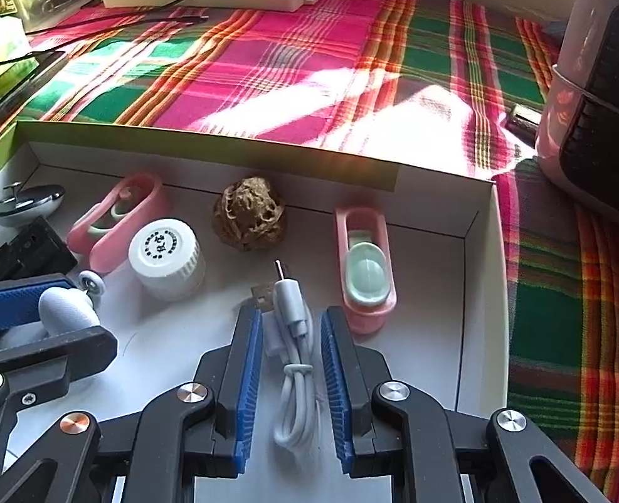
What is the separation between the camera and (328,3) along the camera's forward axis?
0.315m

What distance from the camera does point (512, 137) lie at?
0.657 ft

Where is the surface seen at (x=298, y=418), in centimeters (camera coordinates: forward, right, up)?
(11.4, -0.3, -5.3)

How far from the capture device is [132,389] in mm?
123

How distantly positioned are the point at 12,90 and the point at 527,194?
0.415m

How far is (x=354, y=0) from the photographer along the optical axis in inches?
12.70

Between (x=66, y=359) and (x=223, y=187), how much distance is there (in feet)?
0.323

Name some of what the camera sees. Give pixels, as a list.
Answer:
- limp white coiled USB cable (293, 365)

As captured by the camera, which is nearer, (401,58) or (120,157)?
(120,157)

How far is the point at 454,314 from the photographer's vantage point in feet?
0.455

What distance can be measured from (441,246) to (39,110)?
28.4cm

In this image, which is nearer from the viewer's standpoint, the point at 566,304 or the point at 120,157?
the point at 566,304

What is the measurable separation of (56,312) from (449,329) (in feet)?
0.468

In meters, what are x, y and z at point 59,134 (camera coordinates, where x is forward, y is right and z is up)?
(0.162, -0.128, 0.058)

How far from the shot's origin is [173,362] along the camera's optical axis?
130 mm

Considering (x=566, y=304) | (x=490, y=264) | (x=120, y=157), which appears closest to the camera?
(x=490, y=264)

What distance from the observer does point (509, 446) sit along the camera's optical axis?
0.063 meters

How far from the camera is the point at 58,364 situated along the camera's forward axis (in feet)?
0.313
